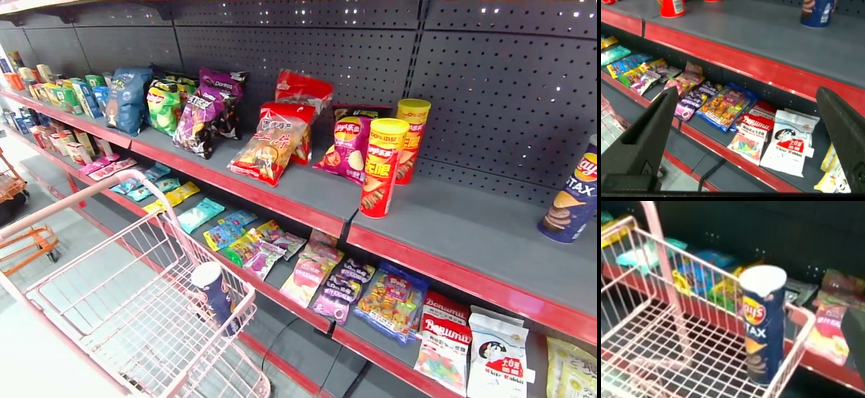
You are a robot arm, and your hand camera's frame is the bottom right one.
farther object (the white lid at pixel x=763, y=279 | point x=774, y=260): point x=774, y=260
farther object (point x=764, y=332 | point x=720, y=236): point x=720, y=236
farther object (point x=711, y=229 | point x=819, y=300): point x=711, y=229
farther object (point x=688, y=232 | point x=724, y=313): point x=688, y=232
